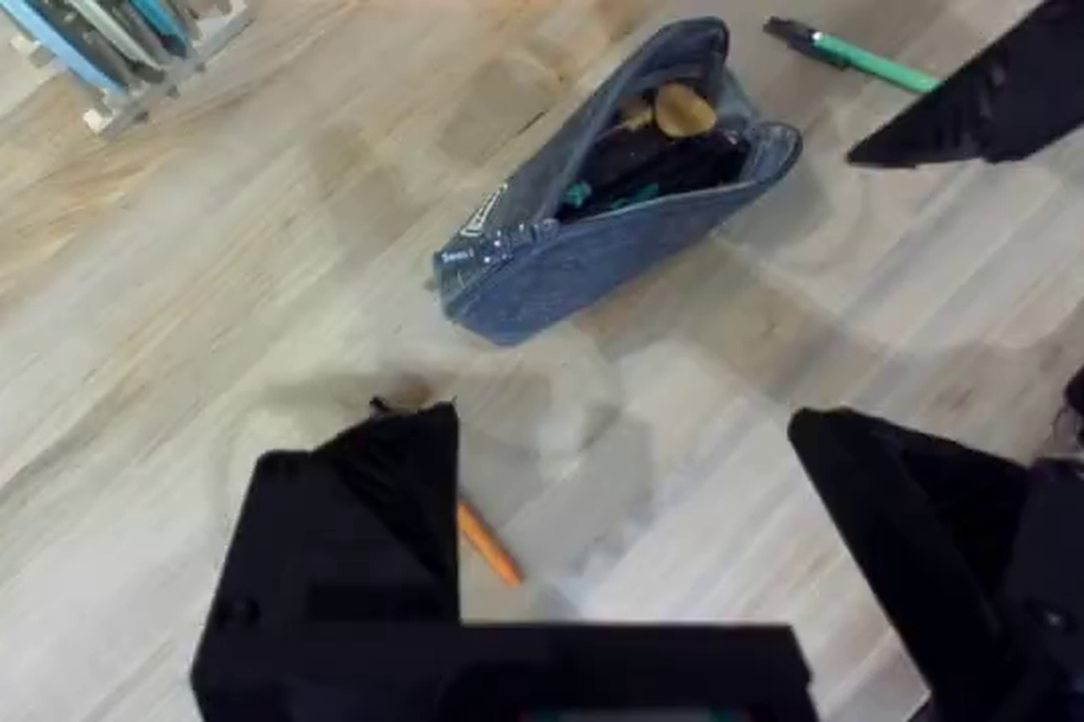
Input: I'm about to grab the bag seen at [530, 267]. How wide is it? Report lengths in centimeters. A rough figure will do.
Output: approximately 10 centimeters
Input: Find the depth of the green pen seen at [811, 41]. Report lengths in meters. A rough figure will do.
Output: approximately 0.51 meters
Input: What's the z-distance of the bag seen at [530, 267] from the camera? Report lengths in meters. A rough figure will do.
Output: approximately 0.40 meters
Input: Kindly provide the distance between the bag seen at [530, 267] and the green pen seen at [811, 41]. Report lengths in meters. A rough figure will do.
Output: approximately 0.29 meters
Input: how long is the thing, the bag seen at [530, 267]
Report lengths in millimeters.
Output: approximately 239 millimeters
